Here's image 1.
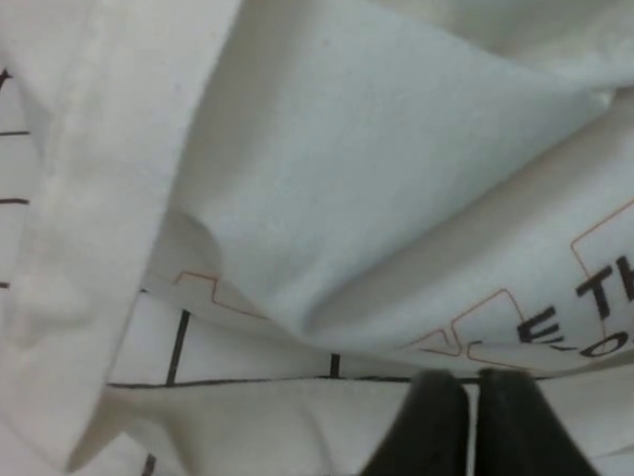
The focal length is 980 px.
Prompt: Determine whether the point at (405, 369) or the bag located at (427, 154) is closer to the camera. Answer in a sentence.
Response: That would be the bag located at (427, 154).

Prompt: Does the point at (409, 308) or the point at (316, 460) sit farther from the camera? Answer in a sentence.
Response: The point at (316, 460) sits farther back.

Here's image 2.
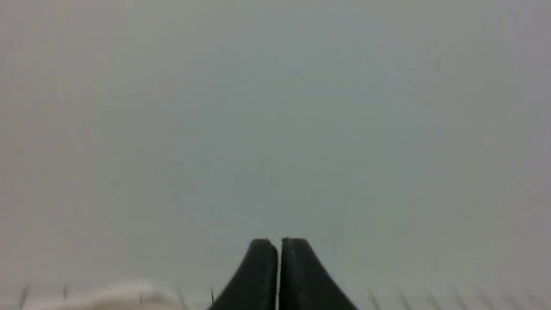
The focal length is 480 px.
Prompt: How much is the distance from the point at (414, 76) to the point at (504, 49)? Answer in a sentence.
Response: That's roughly 10.9 centimetres.

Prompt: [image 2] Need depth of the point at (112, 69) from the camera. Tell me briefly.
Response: Around 48.6 centimetres.

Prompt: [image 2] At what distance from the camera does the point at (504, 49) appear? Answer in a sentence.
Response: The point at (504, 49) sits about 56.2 centimetres away.

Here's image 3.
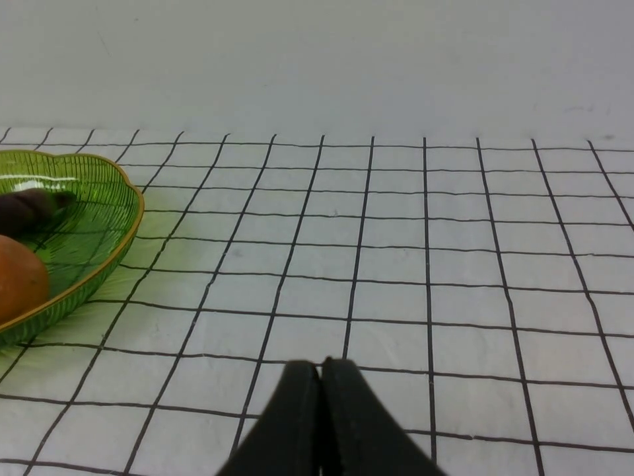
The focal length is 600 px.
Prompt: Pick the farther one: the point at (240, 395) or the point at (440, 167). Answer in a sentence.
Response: The point at (440, 167) is further.

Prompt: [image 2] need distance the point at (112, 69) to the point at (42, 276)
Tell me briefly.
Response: 26.3 centimetres

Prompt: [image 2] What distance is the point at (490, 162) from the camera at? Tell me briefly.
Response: Maybe 61.4 centimetres.

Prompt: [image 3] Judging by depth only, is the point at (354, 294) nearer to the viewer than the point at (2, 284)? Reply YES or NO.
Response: NO

